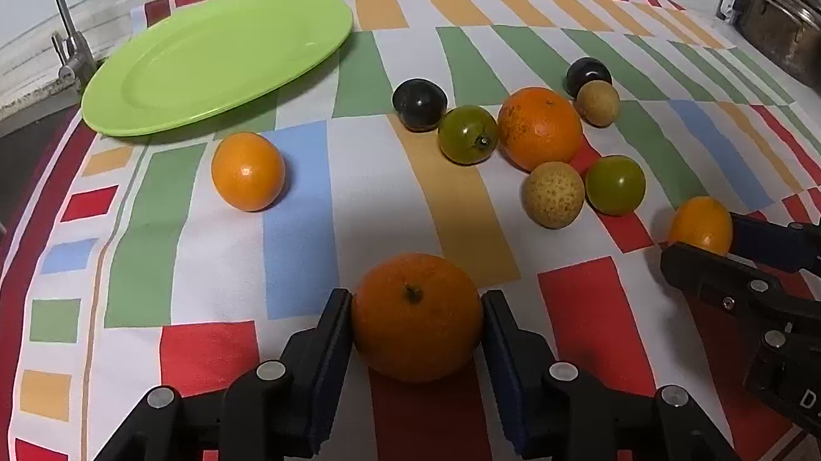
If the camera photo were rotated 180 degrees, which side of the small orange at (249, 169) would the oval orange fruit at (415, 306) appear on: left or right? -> left
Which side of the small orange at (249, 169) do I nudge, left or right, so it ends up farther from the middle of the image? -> right
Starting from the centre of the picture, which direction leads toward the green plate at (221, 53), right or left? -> left
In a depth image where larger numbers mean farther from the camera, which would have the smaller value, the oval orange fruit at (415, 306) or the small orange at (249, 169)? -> the oval orange fruit
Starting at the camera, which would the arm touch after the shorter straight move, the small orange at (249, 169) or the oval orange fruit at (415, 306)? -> the oval orange fruit
